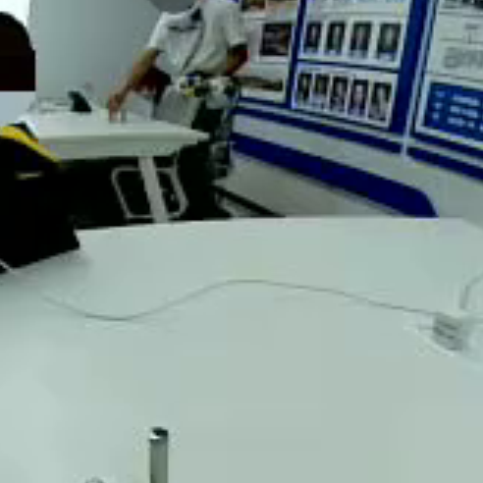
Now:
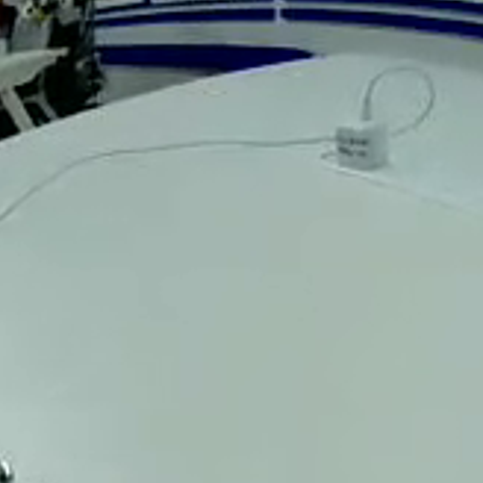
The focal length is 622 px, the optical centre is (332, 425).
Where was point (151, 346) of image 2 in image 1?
[277, 451]
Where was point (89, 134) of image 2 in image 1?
[233, 247]
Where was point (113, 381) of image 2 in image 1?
[248, 468]
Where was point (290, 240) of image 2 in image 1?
[384, 397]
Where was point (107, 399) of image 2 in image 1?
[243, 479]
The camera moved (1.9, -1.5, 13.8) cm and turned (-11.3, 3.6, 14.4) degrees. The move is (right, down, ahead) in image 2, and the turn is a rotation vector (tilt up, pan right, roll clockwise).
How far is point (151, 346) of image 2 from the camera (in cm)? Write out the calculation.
Match in image 1: (277, 451)
Lens distortion: too large to triangulate
Depth: about 30.5 cm
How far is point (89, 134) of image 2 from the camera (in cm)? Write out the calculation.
Match in image 1: (233, 247)
Lens distortion: too large to triangulate
Depth: about 65.8 cm
